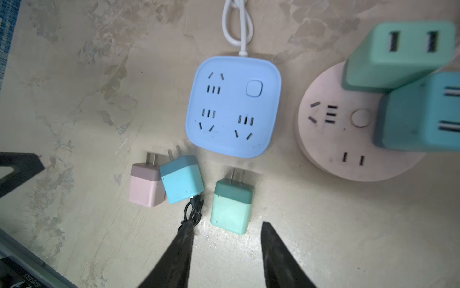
How far past the fingertips, in the pointing direction, is the blue adapter @ (417,124)? Use inches. Number only.
1.0

In the photo, does the teal plug @ (403,50) appear to the left of the hand? Reply YES or NO.
NO

How big is the sideways gap from the hand to the blue adapter @ (417,124), and which way? Use inches. Number only. Positive means right.
4.4

How far forward of the tool tip is the teal plug @ (403,50), along the tool axis? Use inches. Number only.
1.8

As seen by the hand camera, should the hand move up or down to line up on the blue adapter @ (417,124)?
up

